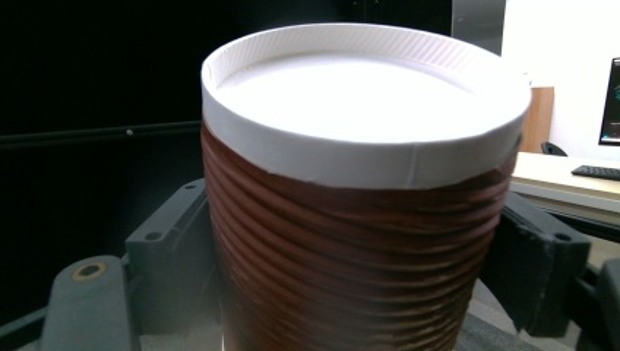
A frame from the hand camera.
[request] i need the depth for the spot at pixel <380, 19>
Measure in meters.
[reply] 1.159 meters
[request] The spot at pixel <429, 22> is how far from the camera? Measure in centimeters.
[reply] 118.5 centimeters
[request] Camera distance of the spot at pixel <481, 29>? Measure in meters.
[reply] 3.718 meters
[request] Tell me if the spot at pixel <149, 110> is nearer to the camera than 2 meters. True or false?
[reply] True
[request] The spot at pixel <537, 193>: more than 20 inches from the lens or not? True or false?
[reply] True
